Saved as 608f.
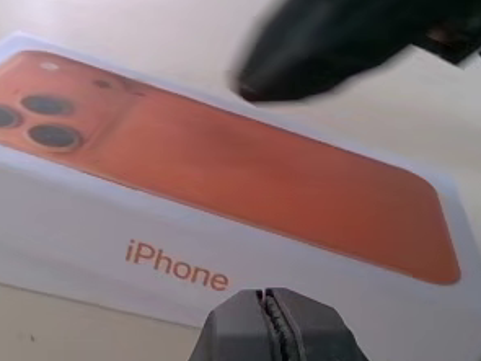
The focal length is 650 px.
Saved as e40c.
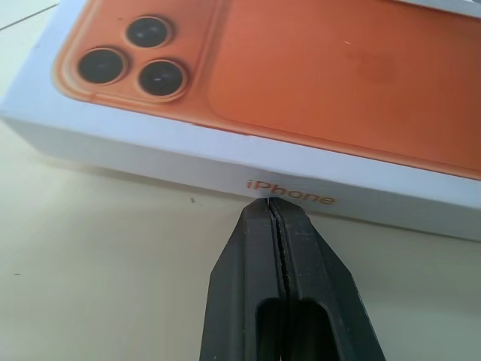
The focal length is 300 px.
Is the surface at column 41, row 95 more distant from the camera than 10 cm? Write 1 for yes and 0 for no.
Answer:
0
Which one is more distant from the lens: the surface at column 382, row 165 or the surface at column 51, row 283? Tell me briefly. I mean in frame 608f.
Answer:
Farther: the surface at column 382, row 165
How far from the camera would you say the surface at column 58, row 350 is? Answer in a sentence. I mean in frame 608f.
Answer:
The camera is 17.8 cm from the surface at column 58, row 350.
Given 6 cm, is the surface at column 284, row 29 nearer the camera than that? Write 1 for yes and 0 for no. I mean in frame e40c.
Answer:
0
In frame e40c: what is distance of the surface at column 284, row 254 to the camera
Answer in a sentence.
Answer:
I'd say 6.5 cm.
